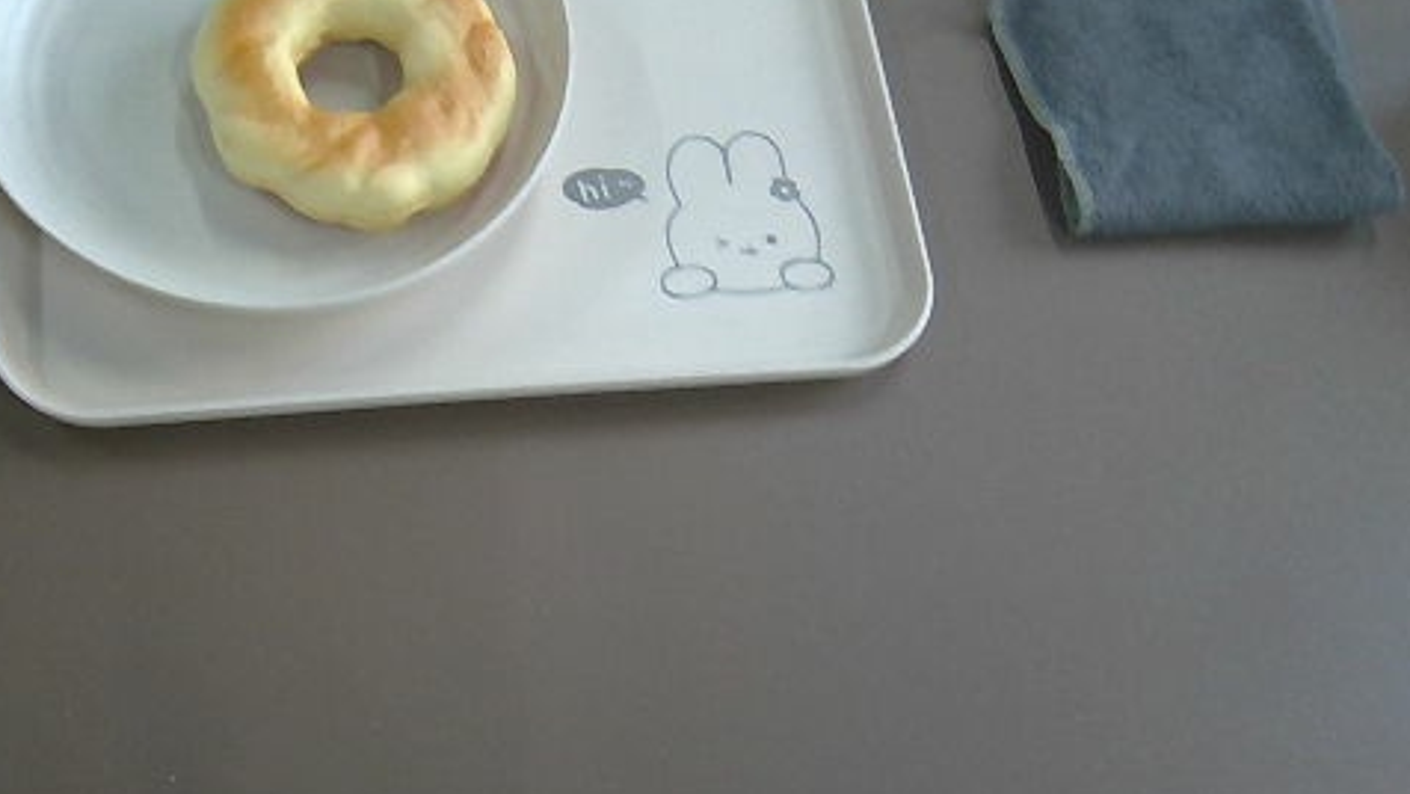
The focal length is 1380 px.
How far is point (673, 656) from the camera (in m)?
0.423
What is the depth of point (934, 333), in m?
0.469
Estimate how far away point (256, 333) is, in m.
0.444
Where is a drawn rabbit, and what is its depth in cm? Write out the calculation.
Location: (744, 235)
Edge pixels: (672, 218), (808, 208)
Apparent size = √((808 - 672)² + (218 - 208)²) = 136 px
Actual size ≈ 4.8 cm
Distance from the camera = focal length × actual size / apparent size = 1380 × 4.8 / 136 = 48.7 cm
